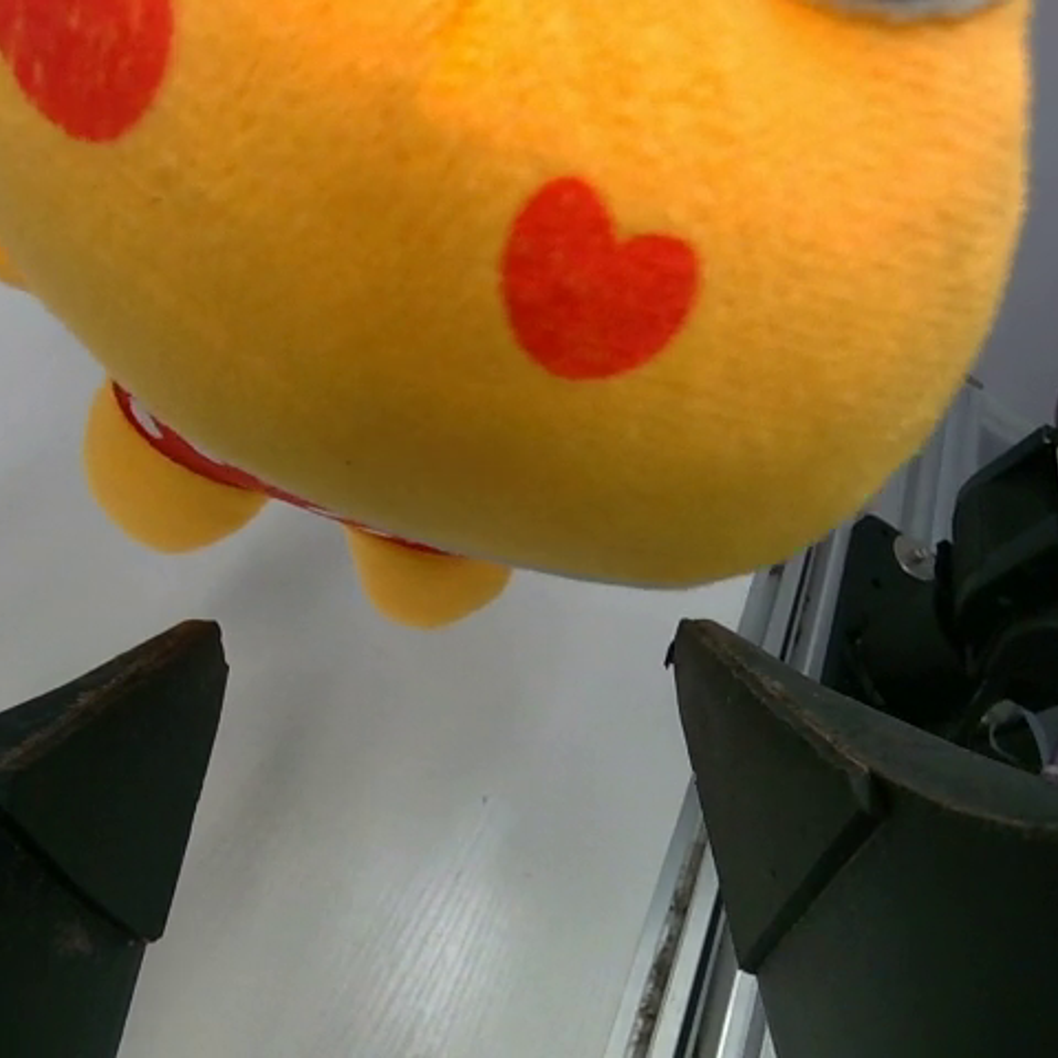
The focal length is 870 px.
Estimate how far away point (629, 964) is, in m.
0.319
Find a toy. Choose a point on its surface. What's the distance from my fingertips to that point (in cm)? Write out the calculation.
Where the fingertips would meet: pixel (448, 635), depth ≈ 14.9 cm
Toy: pixel (571, 287), depth ≈ 6.7 cm
Forward = object depth − fingertip depth = 6.7 − 14.9 = -8.2 cm
Right of the fingertips ≈ 1.3 cm
Down from the fingertips ≈ -3.6 cm
Total distance = √(forward² + right² + down²) = √((-8.2)² + 1.3² + (-3.6)²) = 9.0 cm
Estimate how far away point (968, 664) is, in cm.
36.2
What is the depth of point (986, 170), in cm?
7.1
